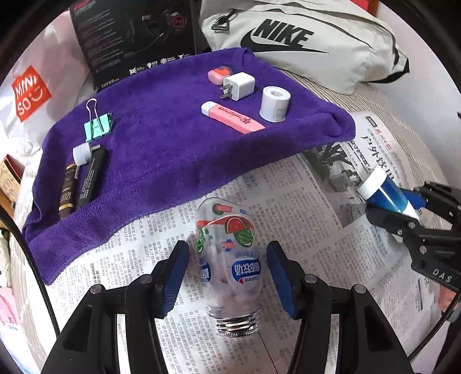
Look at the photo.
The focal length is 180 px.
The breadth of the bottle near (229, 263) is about 3.3 cm.
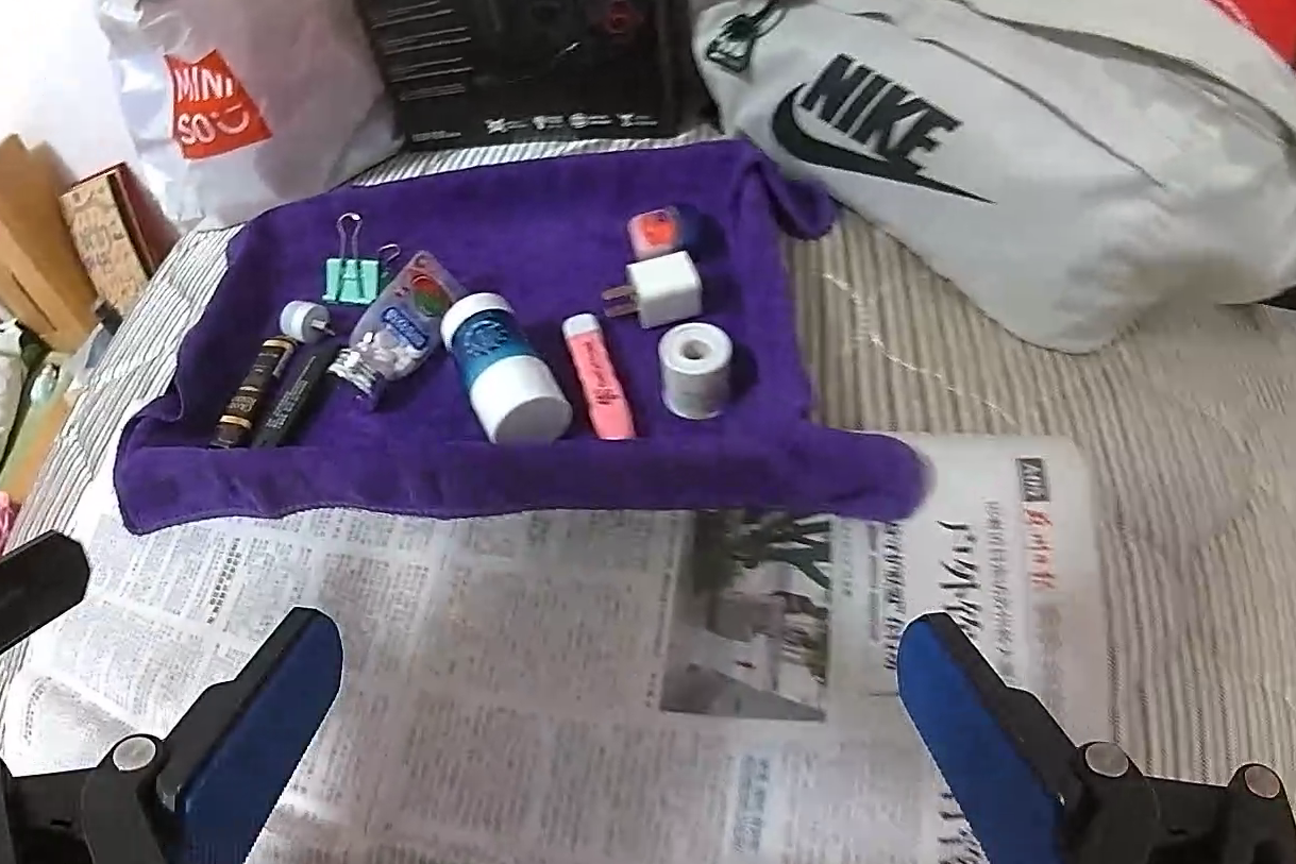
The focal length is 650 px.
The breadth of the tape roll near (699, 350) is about 2.8 cm.
